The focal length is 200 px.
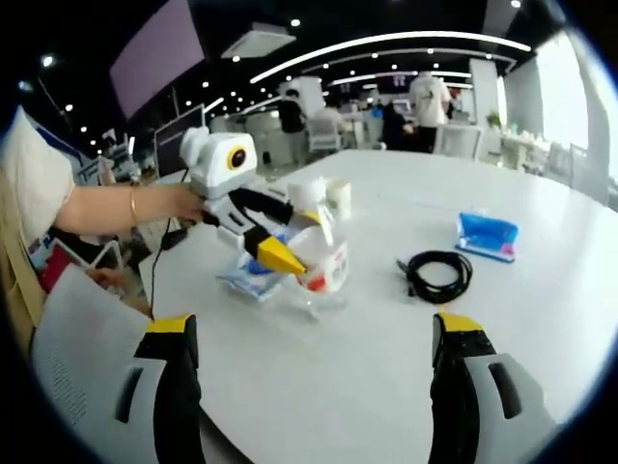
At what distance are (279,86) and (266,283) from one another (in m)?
5.493

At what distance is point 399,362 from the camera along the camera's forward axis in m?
0.169

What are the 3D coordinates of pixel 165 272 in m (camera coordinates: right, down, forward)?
(-0.345, 0.103, 0.381)

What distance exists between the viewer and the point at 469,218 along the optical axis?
11.50 inches

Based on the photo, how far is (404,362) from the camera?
0.167 m

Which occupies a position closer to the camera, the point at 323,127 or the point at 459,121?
the point at 323,127

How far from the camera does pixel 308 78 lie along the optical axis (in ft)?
13.773

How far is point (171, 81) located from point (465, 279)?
0.912 metres

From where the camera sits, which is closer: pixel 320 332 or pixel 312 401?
pixel 312 401

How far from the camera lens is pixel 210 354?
0.206 meters

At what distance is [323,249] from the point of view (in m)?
0.182

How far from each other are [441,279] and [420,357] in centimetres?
12.7

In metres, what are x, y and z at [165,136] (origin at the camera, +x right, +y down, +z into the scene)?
(-0.611, -0.379, 0.624)

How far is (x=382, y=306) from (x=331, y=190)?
0.245 metres

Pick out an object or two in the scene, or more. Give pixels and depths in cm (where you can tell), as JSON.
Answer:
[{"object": "crumpled clear wrapper", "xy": [251, 279]}, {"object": "bottle", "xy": [319, 256], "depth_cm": 17.9}, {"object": "packet", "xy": [486, 237], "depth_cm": 27.2}, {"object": "cable", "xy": [437, 275]}]

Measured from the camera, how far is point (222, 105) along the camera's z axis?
4292 millimetres

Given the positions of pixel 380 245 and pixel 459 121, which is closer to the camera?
pixel 380 245

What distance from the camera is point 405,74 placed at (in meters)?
2.134
